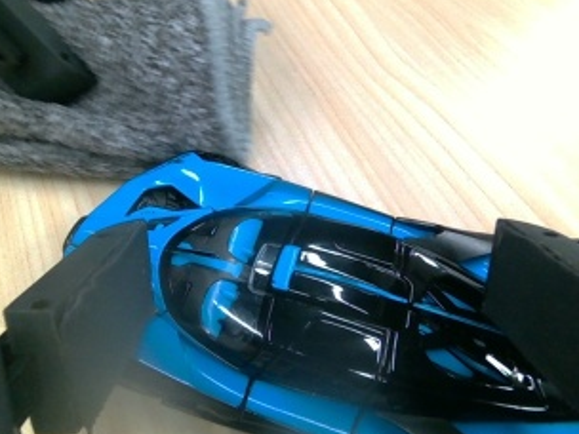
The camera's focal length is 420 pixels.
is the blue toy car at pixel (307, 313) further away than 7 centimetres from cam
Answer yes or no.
Yes
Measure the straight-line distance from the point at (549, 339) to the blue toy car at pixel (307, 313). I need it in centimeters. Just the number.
4.5
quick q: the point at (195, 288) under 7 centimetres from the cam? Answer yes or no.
No
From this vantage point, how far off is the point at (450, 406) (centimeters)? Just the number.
8.9
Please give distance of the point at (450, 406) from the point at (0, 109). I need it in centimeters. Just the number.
15.0
